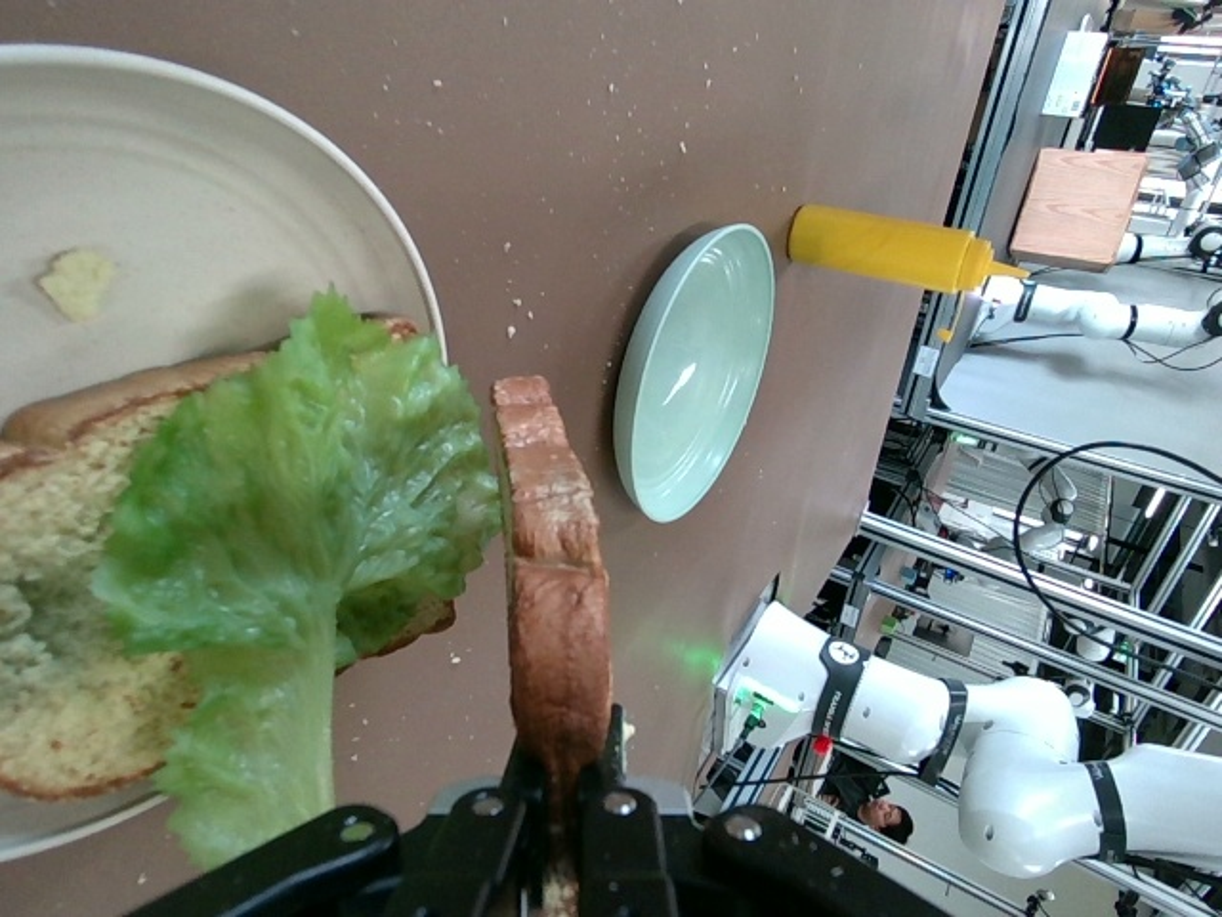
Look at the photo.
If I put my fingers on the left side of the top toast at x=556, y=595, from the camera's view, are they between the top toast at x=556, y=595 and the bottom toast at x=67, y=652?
Yes.
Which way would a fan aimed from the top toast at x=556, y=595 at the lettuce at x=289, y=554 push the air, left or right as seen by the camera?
Left.
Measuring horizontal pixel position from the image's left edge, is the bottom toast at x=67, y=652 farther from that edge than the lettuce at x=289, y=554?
No.
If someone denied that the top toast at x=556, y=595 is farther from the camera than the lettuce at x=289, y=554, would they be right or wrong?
Right.
